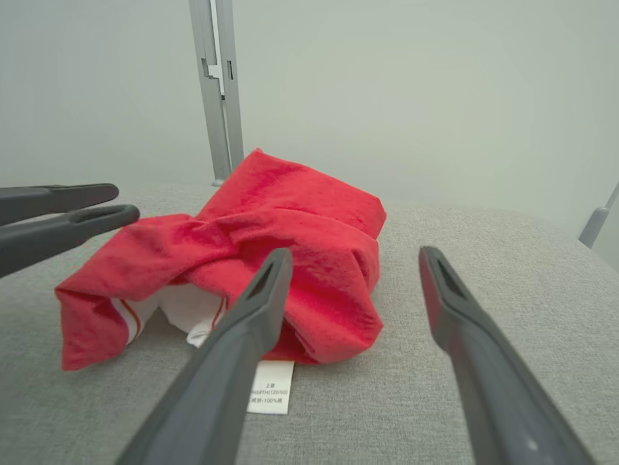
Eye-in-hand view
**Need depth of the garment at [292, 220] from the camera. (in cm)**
19.7 cm

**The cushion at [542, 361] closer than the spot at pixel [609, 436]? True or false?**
false

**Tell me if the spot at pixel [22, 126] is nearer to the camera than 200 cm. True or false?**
true

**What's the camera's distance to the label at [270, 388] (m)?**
0.203 m

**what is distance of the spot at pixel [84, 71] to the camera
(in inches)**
27.7 in

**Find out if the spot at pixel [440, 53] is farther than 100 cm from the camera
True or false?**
false

